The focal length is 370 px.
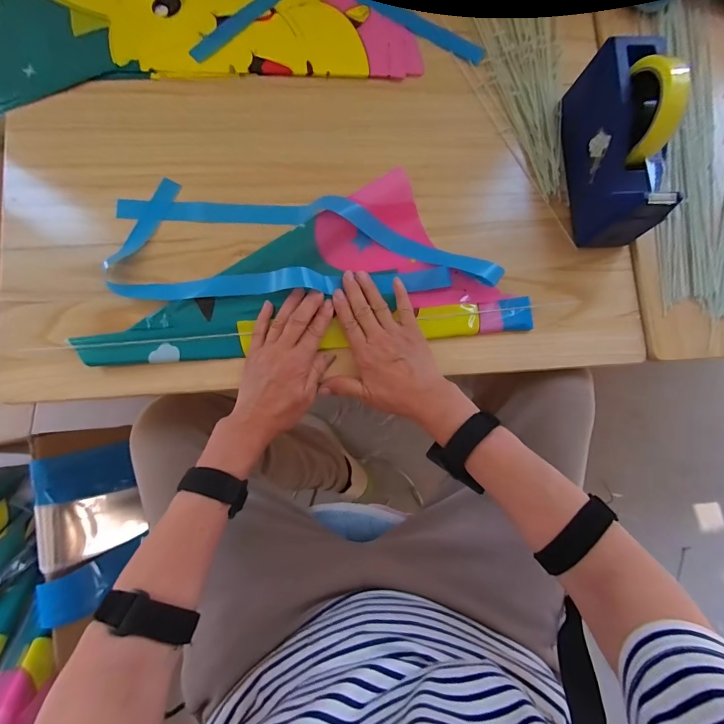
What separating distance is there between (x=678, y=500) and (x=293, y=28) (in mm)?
1302

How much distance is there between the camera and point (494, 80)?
491 mm

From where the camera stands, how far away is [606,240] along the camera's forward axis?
1.494 feet

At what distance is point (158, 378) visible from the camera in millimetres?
427

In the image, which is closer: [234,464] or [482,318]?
[234,464]

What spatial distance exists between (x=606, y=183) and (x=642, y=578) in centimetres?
40.1

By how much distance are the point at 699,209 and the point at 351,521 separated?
60.5cm

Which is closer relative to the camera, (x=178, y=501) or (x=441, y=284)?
(x=178, y=501)

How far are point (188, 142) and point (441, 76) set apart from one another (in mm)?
343

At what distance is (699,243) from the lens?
18.52 inches

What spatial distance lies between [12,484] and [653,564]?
0.97m

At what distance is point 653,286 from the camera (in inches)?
18.43

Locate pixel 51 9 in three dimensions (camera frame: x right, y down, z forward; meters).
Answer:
(-0.388, -0.441, 0.463)

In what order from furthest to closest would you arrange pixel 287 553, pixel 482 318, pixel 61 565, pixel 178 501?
pixel 61 565, pixel 482 318, pixel 287 553, pixel 178 501

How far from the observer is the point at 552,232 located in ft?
1.57

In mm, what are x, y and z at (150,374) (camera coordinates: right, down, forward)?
(-244, 14, 427)

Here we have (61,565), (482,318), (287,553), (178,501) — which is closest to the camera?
(178,501)

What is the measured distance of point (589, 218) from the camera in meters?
0.44

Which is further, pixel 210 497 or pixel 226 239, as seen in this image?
pixel 226 239

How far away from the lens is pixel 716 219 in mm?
475

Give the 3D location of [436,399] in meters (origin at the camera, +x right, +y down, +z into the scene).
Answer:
(0.073, 0.037, 0.362)

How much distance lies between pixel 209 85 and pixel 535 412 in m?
0.59

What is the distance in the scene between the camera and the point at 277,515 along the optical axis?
0.42m
